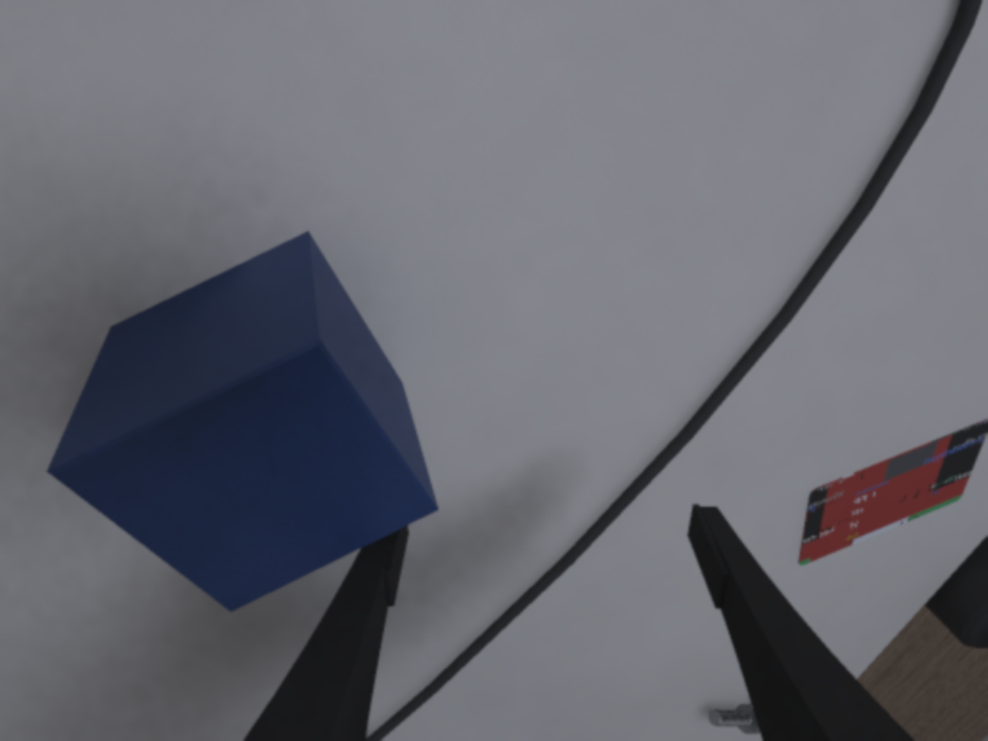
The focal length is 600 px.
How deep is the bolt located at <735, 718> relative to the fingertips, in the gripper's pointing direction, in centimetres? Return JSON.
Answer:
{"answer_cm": 10.2}
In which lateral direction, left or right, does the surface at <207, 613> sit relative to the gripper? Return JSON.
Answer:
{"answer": "left"}
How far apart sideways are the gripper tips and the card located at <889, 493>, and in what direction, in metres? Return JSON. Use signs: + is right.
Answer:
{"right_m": 0.158}
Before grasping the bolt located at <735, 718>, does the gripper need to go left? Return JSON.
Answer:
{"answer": false}
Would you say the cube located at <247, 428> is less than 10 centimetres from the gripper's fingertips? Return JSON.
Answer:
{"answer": true}
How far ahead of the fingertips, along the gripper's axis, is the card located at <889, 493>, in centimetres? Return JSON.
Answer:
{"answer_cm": 10.2}
